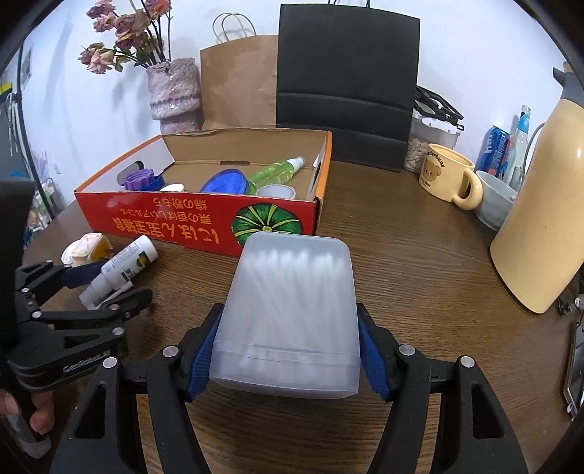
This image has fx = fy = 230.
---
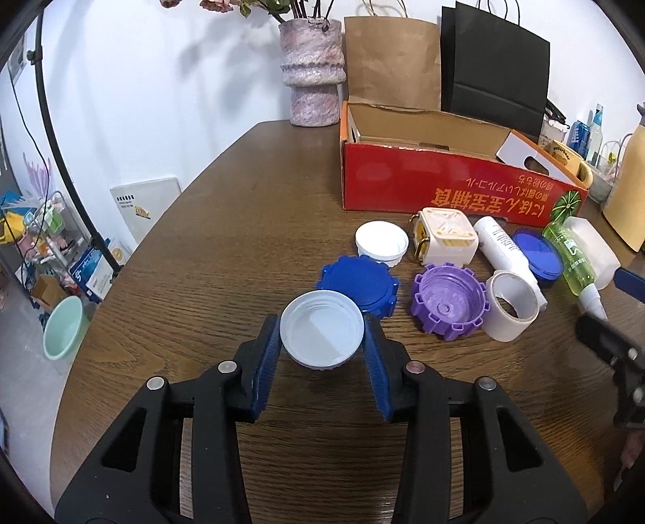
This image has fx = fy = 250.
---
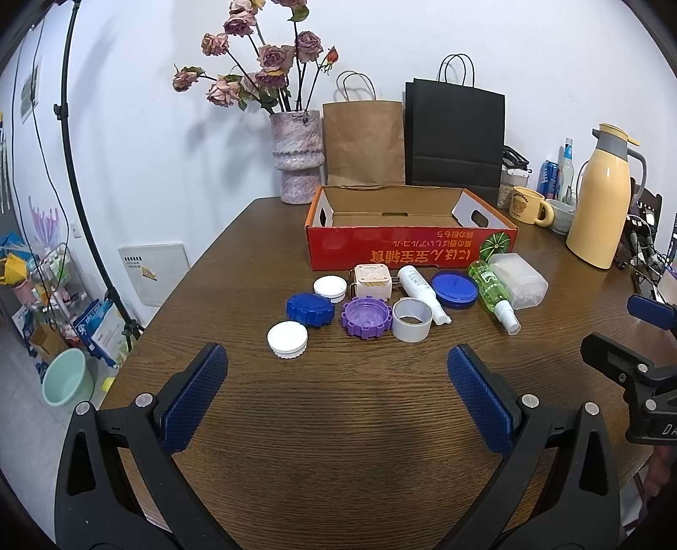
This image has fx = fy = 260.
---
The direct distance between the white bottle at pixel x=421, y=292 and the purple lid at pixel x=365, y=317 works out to 7.3 cm.
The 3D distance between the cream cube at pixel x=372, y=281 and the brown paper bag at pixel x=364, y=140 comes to 44.5 cm.
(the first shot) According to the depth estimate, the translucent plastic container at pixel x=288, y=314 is 9.4 cm from the camera.
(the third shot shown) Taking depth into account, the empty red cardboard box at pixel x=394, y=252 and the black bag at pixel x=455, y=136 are 39.9 cm apart.
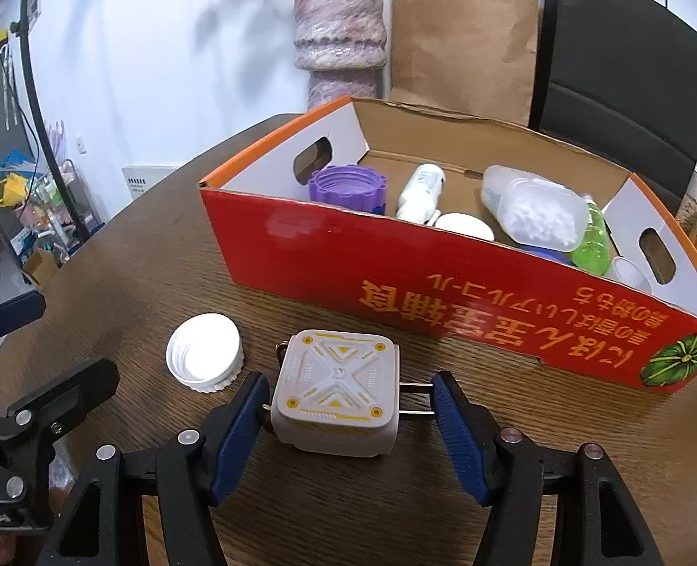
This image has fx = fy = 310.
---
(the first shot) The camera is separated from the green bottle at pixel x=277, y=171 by 28.6 cm.
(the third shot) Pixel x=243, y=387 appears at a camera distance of 21.7 cm.
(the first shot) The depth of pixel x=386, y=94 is 29.6 cm.
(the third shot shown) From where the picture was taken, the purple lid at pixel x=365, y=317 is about 27.7 cm away.
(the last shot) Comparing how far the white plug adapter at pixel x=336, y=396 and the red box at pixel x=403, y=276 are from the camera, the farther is the red box.
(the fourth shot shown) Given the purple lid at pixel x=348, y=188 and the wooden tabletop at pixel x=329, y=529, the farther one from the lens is the purple lid.
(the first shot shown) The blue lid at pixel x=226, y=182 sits 24.4 cm from the camera.
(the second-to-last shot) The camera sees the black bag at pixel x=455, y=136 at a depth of 52.6 cm.
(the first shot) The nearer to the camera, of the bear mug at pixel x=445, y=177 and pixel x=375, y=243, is pixel x=375, y=243.
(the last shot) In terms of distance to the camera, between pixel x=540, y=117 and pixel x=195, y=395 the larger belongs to pixel x=540, y=117.
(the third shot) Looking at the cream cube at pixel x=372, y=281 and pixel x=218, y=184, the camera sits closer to the cream cube at pixel x=372, y=281.
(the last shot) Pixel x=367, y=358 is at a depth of 10.6 cm.
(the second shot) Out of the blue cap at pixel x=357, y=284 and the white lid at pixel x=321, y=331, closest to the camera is the white lid.
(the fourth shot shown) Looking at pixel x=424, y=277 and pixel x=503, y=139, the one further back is pixel x=503, y=139.
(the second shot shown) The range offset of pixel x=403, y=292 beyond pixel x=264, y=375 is 9.1 cm.
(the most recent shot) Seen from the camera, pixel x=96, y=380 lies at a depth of 8.3 cm.
